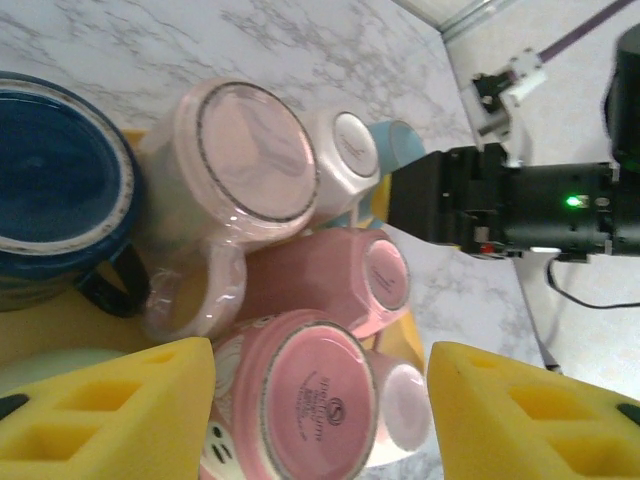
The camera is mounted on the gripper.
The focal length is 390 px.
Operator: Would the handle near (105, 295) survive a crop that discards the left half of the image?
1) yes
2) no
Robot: 2
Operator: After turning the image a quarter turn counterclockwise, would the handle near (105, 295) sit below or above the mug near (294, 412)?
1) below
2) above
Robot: 1
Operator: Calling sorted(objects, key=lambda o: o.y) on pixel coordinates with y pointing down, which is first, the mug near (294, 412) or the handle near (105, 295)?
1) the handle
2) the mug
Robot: 1
